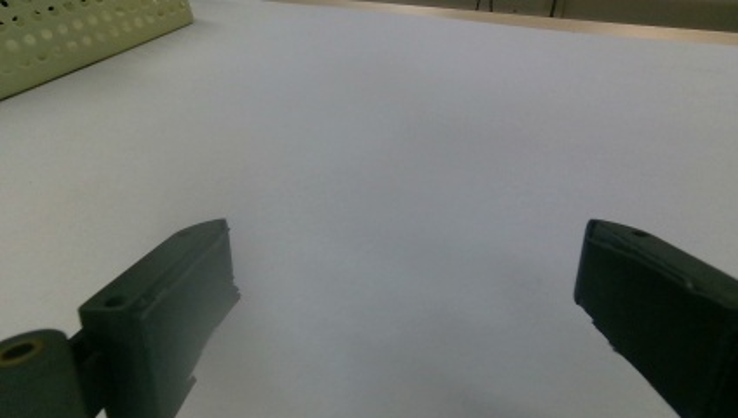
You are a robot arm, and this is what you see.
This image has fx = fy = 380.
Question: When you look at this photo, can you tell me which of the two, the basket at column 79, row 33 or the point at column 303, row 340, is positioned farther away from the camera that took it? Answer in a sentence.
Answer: From the camera's viewpoint, the farther of the basket at column 79, row 33 and the point at column 303, row 340 is the basket at column 79, row 33.

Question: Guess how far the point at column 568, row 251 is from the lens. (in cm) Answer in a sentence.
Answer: The estimated depth of the point at column 568, row 251 from the camera is 17.4 cm.

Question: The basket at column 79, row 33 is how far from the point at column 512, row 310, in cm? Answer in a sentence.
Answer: Measured in 3D, the distance from the point at column 512, row 310 to the basket at column 79, row 33 is 46.0 cm.

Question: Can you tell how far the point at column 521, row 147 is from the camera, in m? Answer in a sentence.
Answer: Along the camera's viewing axis, the point at column 521, row 147 is 0.234 m out.

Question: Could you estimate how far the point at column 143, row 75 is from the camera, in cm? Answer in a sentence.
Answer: The point at column 143, row 75 appears at a camera distance of 36.3 cm.

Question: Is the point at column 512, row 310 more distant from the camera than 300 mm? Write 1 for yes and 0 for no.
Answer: 0

